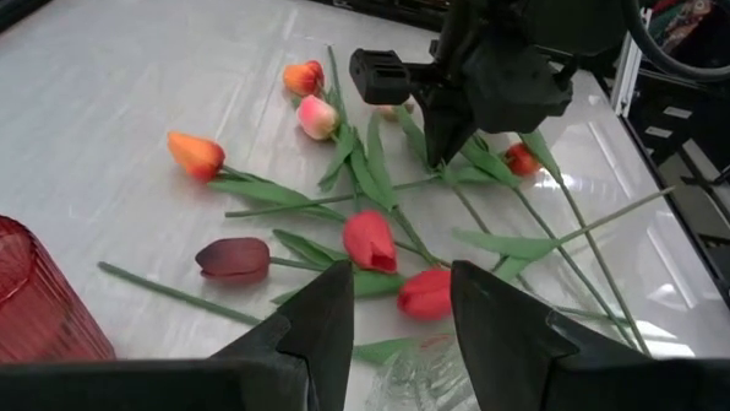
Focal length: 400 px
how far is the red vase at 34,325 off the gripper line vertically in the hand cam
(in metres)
Down: 0.037 m.

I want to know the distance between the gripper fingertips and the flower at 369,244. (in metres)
0.167 m.

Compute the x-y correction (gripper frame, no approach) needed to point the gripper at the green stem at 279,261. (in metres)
Left: 0.073 m, then down: 0.077 m.

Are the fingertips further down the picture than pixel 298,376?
No.

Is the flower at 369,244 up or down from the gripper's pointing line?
Down.

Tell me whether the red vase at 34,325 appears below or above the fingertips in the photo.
Below.

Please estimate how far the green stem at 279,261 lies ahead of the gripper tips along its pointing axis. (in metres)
0.159 m.

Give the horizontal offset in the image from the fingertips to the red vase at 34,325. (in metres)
Left: 0.137 m.

